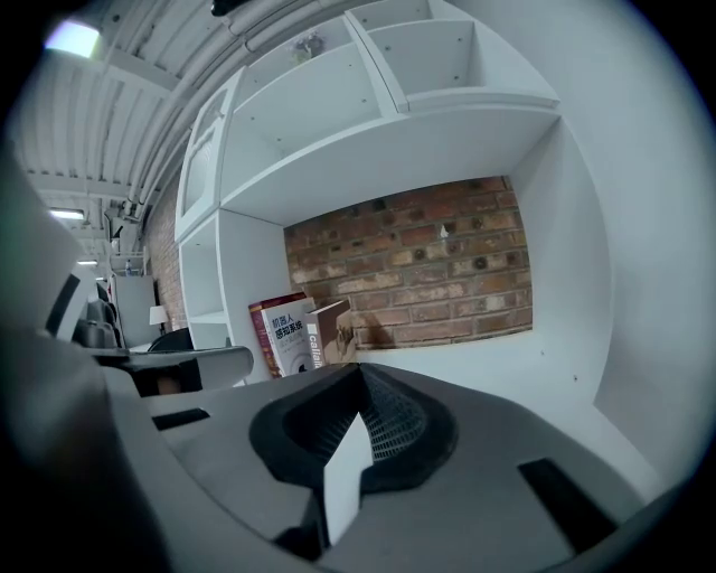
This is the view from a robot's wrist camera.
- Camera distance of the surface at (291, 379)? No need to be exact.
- ~8 cm
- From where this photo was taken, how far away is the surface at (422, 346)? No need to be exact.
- ~49 cm
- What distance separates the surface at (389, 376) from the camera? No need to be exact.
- ~9 cm
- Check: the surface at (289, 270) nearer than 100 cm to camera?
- yes
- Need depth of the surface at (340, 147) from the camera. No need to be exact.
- ~23 cm
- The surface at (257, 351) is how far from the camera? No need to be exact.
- ~36 cm
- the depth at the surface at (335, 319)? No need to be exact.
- ~37 cm
